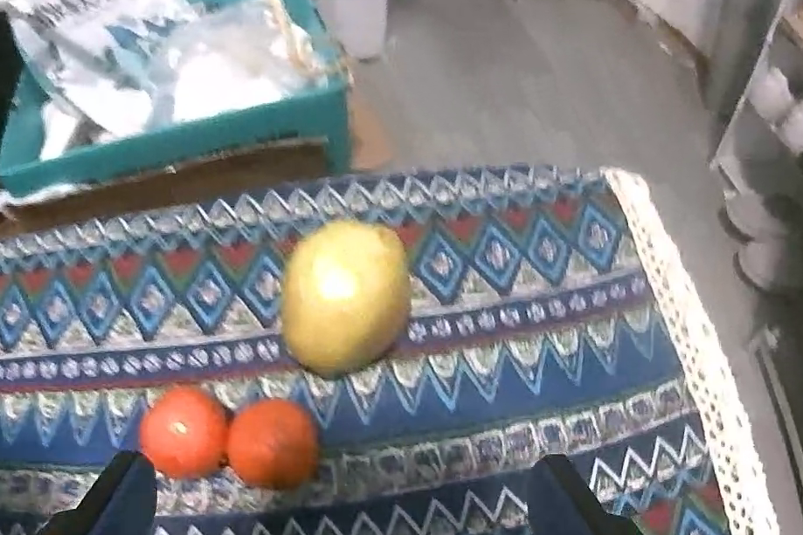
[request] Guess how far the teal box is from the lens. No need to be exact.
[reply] 473 mm
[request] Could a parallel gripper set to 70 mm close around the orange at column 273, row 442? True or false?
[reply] True
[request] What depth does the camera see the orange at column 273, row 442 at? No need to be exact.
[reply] 246 mm
